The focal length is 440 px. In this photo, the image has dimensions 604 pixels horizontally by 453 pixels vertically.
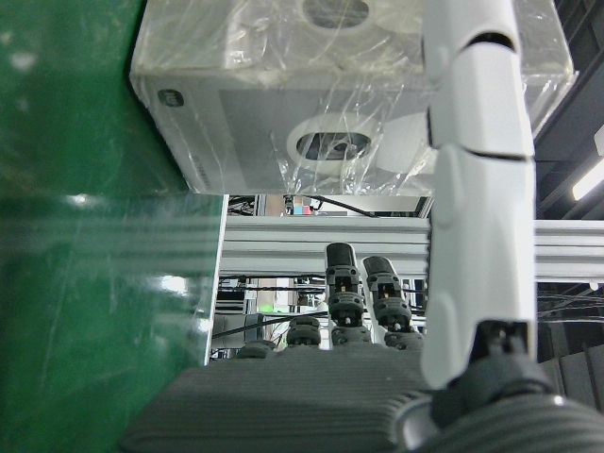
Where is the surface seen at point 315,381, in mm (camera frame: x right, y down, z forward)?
(3, 31, 89)

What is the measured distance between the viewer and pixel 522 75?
12.7cm

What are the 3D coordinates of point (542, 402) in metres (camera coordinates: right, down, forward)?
(0.035, 0.025, 0.063)

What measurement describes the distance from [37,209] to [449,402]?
0.301 feet

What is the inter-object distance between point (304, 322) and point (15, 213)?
0.135m

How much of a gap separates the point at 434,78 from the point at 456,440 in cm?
6.3

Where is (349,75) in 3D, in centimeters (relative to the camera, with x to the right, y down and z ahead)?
(1.5, -5.0, 14.1)

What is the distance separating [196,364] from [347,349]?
18.8cm

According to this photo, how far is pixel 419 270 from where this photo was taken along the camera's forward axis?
0.448 metres

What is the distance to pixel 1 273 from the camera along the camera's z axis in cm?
8.5

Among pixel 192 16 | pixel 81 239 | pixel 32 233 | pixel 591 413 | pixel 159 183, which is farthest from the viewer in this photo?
pixel 159 183

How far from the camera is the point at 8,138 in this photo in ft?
0.279

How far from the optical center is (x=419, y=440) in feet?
0.244

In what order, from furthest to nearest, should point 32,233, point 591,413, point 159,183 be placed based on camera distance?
point 159,183 > point 32,233 > point 591,413

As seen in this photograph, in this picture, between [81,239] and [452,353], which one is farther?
[81,239]

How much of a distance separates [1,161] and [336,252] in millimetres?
165

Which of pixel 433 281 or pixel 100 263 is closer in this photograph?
pixel 433 281

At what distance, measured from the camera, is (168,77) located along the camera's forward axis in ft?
0.459

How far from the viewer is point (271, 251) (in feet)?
1.484

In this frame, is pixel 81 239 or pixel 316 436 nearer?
pixel 316 436

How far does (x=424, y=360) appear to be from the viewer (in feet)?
0.256

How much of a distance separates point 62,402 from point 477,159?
11.3 centimetres

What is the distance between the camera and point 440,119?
79mm
